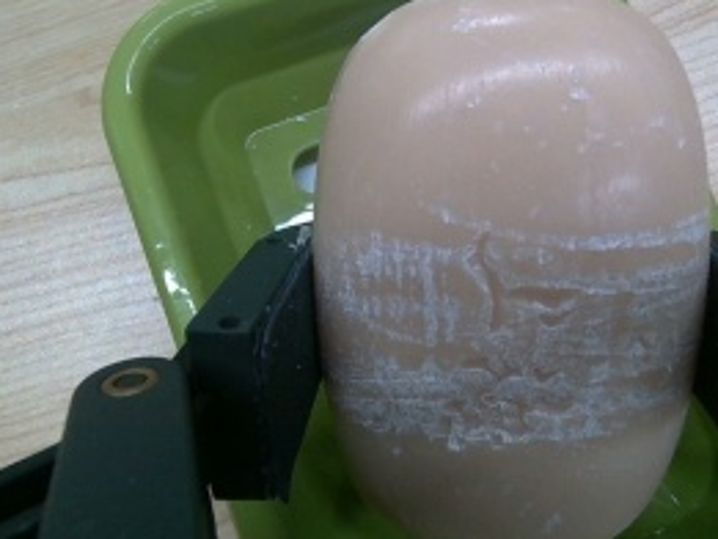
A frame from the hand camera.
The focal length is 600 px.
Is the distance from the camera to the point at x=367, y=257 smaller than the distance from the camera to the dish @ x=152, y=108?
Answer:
yes
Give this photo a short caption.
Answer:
Gripper around a bar of soap
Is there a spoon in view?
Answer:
No, there isn't.
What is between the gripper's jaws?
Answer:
A peach-coloured bar of soap.
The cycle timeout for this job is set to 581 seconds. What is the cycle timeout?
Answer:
The cycle timeout is 581 seconds.
